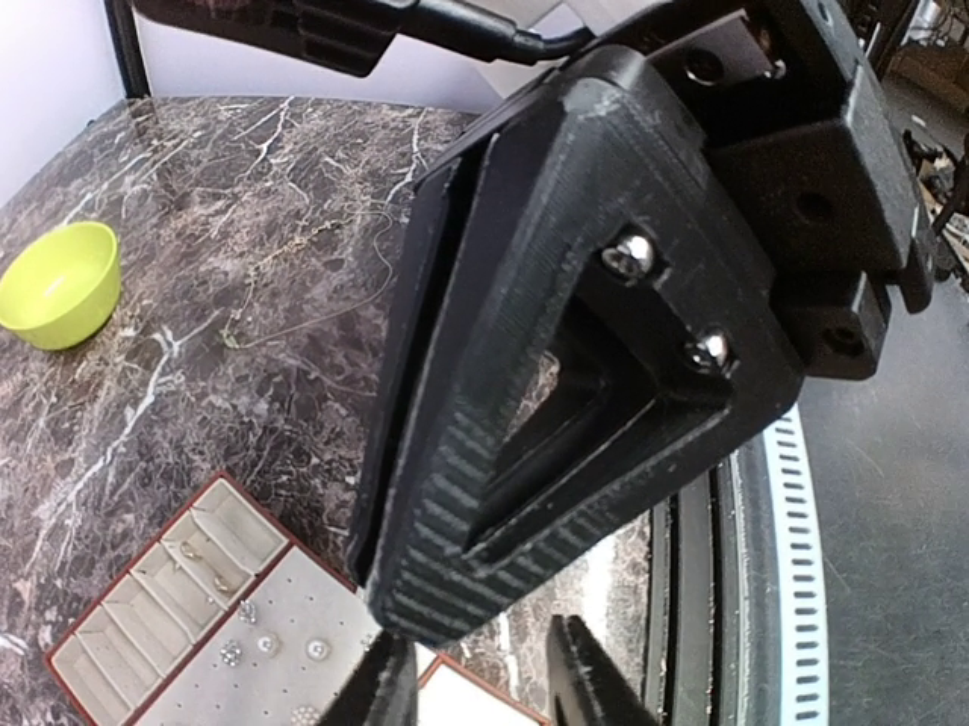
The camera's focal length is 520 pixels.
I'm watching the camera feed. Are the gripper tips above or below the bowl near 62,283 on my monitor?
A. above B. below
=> B
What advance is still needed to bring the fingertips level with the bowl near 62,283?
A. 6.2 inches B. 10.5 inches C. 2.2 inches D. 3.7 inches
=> B
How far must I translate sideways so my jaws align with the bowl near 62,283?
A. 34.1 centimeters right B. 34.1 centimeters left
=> B
